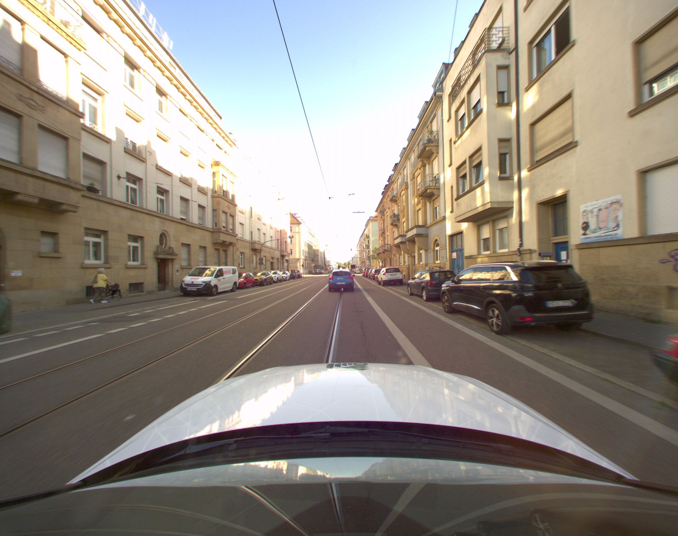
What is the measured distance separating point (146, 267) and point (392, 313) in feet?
52.4

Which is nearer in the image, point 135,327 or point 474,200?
point 135,327

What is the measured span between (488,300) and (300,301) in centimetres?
819

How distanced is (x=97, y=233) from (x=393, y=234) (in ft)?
111

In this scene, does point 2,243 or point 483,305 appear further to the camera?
point 2,243

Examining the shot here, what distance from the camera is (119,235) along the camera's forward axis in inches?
556

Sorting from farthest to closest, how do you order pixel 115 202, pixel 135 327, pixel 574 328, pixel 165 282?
pixel 165 282, pixel 115 202, pixel 135 327, pixel 574 328

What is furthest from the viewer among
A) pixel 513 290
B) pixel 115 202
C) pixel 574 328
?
pixel 115 202

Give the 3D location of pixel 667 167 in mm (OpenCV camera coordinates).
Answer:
(7598, -2295, 5950)

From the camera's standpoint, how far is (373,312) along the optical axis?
8.74 metres

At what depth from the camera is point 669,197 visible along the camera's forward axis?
232 inches

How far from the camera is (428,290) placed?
1131 cm

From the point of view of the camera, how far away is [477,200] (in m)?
12.1

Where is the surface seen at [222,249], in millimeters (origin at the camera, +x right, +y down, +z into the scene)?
(-12476, -1719, 26158)

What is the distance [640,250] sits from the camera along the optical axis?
250 inches

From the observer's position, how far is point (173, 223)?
61.2ft

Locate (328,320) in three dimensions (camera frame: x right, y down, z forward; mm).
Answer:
(-449, 1565, 7431)

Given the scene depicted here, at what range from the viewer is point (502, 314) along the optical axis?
18.5ft

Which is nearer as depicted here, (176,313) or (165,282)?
(176,313)

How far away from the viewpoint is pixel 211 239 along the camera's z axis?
23875mm

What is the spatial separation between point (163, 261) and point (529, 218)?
71.6 ft

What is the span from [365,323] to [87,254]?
15.2m

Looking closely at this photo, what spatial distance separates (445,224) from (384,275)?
6.39m
